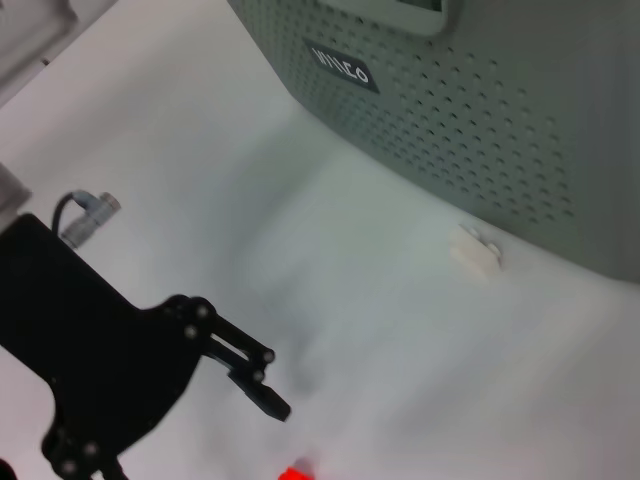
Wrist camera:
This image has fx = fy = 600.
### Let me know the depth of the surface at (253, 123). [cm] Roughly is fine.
49

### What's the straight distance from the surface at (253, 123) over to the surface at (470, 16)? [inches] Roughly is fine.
12

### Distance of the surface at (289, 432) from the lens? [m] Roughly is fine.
0.34

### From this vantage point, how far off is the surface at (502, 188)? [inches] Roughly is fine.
12

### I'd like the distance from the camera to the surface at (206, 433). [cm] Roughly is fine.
36

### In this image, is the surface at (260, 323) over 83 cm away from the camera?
no

